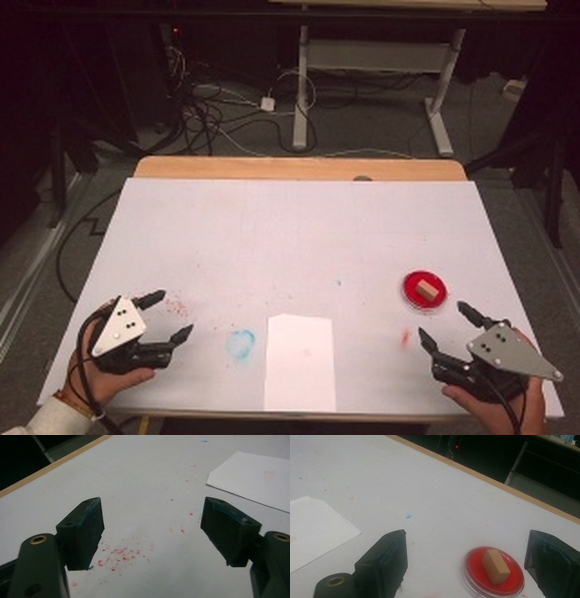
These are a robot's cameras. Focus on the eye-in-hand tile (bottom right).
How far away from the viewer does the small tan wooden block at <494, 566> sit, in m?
0.209m
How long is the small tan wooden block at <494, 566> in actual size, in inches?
1.7in
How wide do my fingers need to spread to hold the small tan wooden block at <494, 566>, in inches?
1.0in
